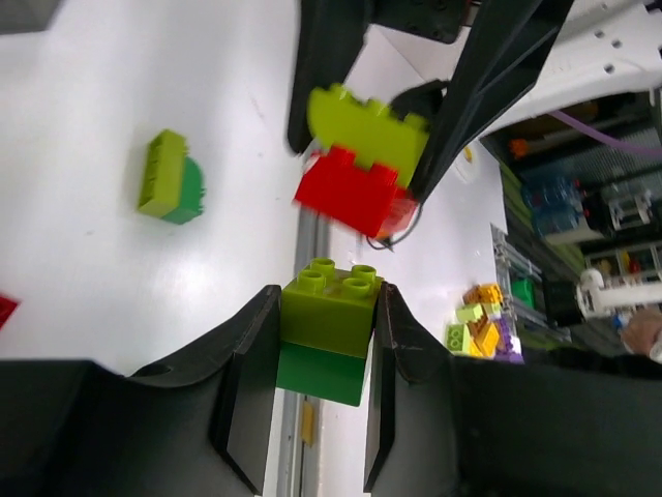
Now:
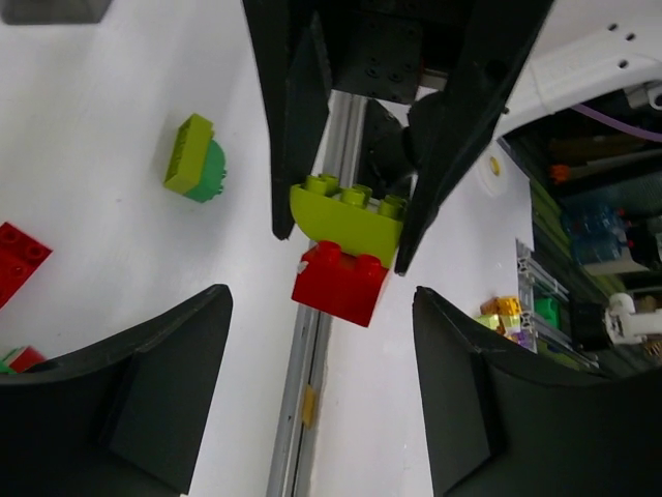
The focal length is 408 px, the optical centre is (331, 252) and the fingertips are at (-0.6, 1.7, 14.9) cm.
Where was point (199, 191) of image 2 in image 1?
[178, 212]
